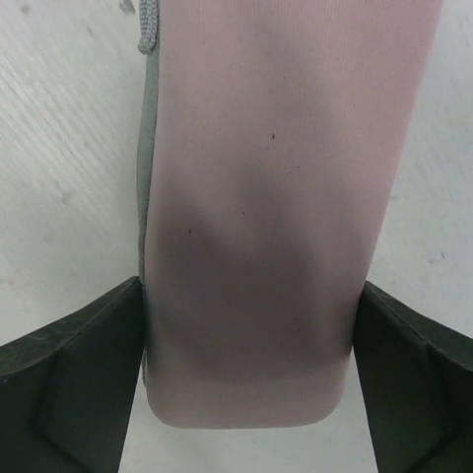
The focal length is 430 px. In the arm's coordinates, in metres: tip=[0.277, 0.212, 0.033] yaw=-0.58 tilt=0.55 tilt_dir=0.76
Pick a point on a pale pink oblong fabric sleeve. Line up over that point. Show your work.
Pale pink oblong fabric sleeve: at (290, 74)
Where the gripper would land: (248, 288)
Offset right in the picture ≈ 0.007 m
Offset up in the picture ≈ 0.070 m
Picture right, in the arm's axes = (cos(yaw), sin(yaw)) = (cos(-0.58), sin(-0.58)) = (0.836, -0.548)
Picture up, in the arm's axes = (-sin(yaw), cos(yaw)) = (0.548, 0.836)
Move = offset right × picture right + offset up × picture up = 0.007 × (0.836, -0.548) + 0.070 × (0.548, 0.836) = (0.044, 0.055) m
Target = tip + move = (0.277, 0.212) + (0.044, 0.055) = (0.321, 0.267) m
Distance to move = √(0.044² + 0.055²) = 0.070 m
Lined up to begin with (within 0.02 m)? 0.070 ≥ 0.02, so no
